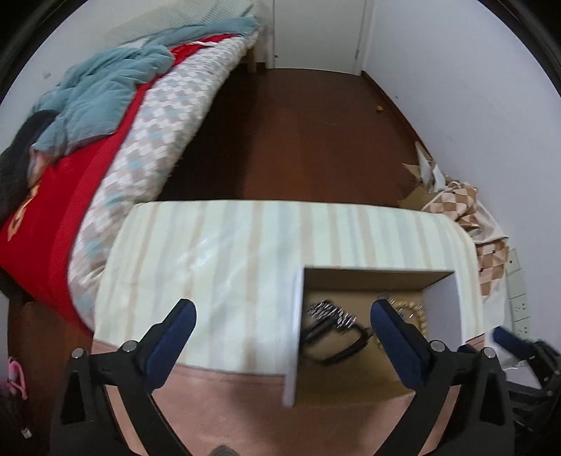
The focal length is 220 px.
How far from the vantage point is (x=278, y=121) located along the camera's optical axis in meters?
1.123

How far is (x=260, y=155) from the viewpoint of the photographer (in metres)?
0.978

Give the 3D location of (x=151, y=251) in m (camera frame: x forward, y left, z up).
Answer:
(0.257, 0.180, -0.019)

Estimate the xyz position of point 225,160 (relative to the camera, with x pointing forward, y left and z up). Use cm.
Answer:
(95.7, 27.0, 37.0)

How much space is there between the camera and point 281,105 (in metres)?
1.223

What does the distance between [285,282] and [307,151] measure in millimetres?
907

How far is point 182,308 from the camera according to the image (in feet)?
0.315

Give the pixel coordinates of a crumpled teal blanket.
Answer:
(105, 91)

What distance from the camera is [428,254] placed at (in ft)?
0.857

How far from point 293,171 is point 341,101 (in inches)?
33.91

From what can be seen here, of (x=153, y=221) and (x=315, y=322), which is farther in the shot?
(x=153, y=221)

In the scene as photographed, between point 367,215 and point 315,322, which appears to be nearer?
point 315,322

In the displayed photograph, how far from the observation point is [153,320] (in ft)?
0.704

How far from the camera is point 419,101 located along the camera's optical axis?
0.919 m

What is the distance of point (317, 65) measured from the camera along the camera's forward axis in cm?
156.9

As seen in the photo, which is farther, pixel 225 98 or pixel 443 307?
pixel 225 98

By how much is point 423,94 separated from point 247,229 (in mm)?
1351

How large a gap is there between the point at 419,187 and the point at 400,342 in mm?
778
